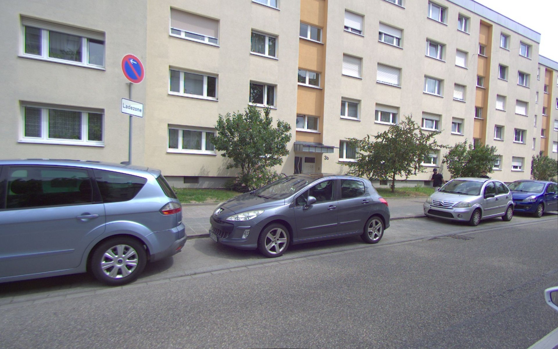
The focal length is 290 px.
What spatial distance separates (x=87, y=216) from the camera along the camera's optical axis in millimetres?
3661

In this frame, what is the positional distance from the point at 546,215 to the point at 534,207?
0.77 m

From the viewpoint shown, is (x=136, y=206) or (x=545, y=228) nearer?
(x=136, y=206)

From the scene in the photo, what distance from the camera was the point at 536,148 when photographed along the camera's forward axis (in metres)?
36.8

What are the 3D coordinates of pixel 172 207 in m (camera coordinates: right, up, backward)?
(-1.69, -0.46, -4.47)

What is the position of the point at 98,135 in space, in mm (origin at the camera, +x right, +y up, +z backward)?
(-7108, 1546, -11145)

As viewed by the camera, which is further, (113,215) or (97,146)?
(97,146)

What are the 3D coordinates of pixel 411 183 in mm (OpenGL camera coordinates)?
(10318, -534, -22684)

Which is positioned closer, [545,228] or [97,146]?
[545,228]

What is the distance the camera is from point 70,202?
11.8 feet

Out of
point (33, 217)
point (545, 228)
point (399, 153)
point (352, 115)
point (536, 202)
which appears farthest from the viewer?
point (352, 115)

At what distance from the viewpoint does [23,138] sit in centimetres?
981

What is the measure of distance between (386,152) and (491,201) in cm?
731

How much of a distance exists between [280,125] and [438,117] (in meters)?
14.9

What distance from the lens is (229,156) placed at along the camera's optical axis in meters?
15.7

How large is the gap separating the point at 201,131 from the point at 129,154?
14.9 feet

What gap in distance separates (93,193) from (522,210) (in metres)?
16.4

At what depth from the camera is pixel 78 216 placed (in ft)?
11.9

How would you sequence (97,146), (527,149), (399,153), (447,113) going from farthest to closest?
(527,149) → (447,113) → (399,153) → (97,146)

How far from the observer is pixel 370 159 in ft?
55.5

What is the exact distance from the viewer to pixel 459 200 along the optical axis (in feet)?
31.0

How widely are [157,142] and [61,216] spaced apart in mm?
11218

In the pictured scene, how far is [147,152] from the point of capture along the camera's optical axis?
45.4 feet
